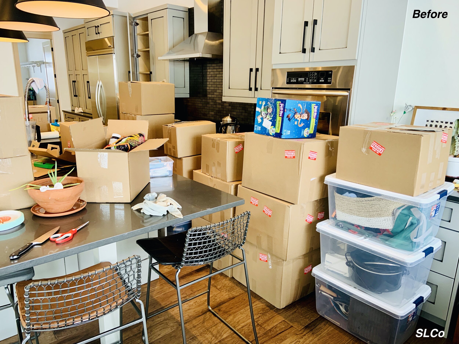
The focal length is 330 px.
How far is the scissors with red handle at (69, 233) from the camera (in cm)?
123.7
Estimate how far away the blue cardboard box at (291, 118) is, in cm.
195.3
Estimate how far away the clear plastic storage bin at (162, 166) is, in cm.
212.5
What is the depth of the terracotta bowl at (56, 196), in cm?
139.1
